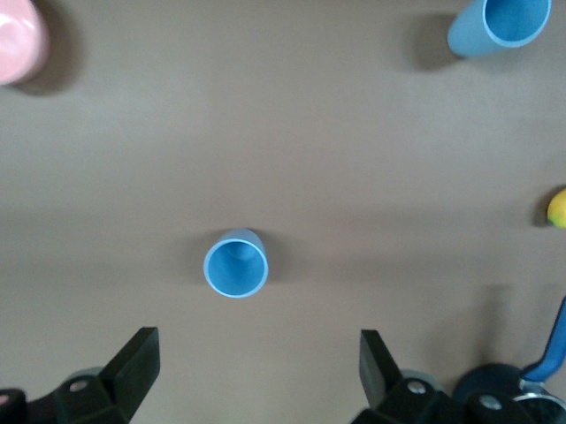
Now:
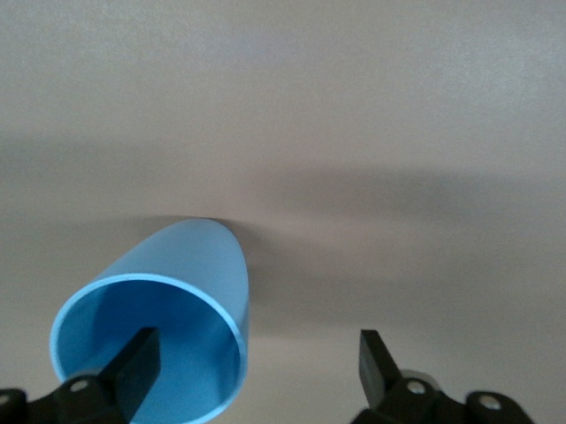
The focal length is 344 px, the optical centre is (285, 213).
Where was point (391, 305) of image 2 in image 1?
[331, 261]
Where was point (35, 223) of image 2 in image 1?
[169, 237]
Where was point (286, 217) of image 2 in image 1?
[278, 224]
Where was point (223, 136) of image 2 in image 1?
[249, 193]
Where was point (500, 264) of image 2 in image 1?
[378, 237]
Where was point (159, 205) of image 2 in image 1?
[223, 224]
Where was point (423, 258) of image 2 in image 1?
[342, 237]
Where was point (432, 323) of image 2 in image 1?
[353, 269]
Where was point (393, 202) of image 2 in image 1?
[324, 213]
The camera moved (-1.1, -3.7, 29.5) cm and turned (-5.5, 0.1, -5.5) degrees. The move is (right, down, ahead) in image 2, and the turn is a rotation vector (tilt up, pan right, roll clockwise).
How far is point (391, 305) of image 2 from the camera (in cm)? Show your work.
Same point in image 1: (331, 261)
Lens distortion: small
With the camera's turn undone = (331, 261) rotated by (5.5, -0.1, 5.5) degrees = (327, 232)
Shift in y = 232 - 305 = -73 px
Pixels from centre = 232 - 213 = 19 px
Depth = (focal length * move down - pixels from centre * move ahead) / shift = (344 * (-3.7) - 19 * 29.5) / (-73) = (-1272.8 - 560.5) / (-73) = -1833.3 / (-73) = 25.1 cm
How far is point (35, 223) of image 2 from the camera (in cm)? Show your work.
Same point in image 1: (169, 237)
Lens distortion: small
With the camera's turn undone = (169, 237) rotated by (5.5, -0.1, 5.5) degrees = (168, 193)
Shift in x = 168 - 35 = 133 px
Pixels from centre = 168 - 285 = -117 px
Depth = (focal length * move right - pixels from centre * move ahead) / shift = (344 * (-1.1) - (-117) * 29.5) / 133 = (-378.4 - (-3451.5)) / 133 = 3073.1 / 133 = 23.1 cm
